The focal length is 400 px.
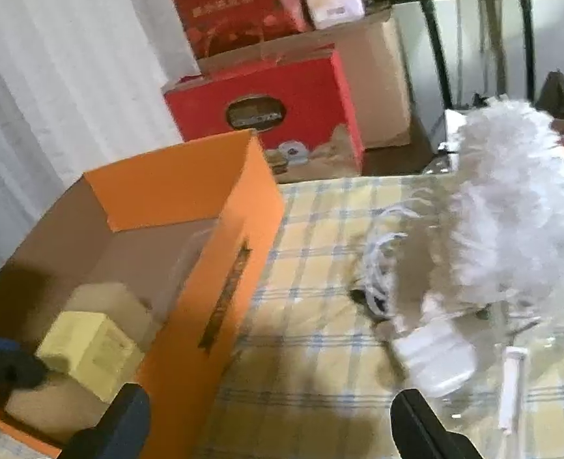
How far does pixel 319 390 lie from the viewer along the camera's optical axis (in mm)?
250

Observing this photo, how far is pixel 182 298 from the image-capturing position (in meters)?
0.217

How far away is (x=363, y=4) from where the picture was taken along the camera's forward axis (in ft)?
2.212

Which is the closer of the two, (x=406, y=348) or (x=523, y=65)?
(x=406, y=348)

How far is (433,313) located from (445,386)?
0.045 m

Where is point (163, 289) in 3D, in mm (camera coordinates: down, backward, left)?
(57, -374, 116)

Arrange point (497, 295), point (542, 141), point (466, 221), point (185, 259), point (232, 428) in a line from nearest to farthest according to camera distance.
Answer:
point (497, 295)
point (466, 221)
point (542, 141)
point (232, 428)
point (185, 259)

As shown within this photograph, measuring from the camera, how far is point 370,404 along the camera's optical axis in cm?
23.1

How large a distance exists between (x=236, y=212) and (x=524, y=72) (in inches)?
40.14

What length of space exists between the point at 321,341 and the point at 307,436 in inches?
2.91

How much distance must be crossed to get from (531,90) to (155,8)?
0.881 meters

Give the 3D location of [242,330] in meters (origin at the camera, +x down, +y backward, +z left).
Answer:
(0.080, -0.309, 0.031)

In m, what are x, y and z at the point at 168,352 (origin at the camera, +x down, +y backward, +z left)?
(0.066, -0.204, 0.062)

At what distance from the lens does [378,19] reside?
25.60 inches

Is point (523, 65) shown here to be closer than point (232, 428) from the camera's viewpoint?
No

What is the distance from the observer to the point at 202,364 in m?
0.240

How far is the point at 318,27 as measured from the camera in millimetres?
701

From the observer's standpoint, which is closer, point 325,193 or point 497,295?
point 497,295

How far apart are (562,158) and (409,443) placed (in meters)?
0.214

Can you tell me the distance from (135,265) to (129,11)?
430 millimetres

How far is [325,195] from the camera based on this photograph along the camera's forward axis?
16.39 inches

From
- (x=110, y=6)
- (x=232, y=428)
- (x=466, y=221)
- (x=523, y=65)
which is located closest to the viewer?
(x=466, y=221)

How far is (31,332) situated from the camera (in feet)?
1.161
